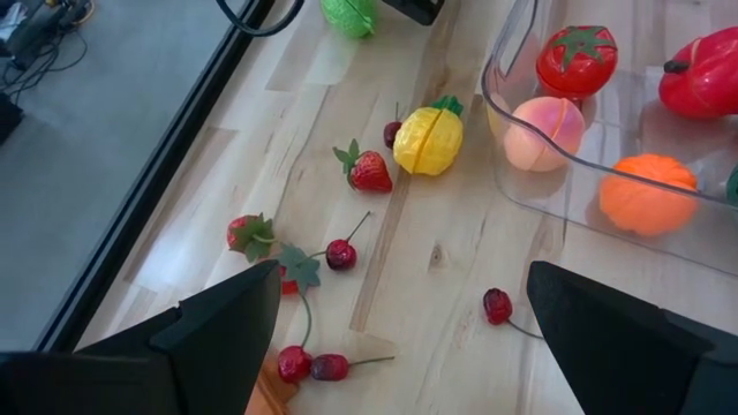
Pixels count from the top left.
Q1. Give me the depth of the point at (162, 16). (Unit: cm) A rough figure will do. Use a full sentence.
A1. The point at (162, 16) sits 225 centimeters from the camera.

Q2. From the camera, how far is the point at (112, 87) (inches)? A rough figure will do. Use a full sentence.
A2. Relative to the camera, the point at (112, 87) sits at a depth of 81 inches.

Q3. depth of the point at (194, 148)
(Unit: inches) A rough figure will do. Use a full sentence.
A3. The point at (194, 148) lies at roughly 15 inches from the camera.

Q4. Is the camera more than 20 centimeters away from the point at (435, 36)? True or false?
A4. true

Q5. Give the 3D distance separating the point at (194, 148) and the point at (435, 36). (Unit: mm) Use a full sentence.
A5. The real-world distance between the point at (194, 148) and the point at (435, 36) is approximately 273 millimeters.

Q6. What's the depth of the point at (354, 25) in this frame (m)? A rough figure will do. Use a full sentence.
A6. Relative to the camera, the point at (354, 25) sits at a depth of 0.37 meters.

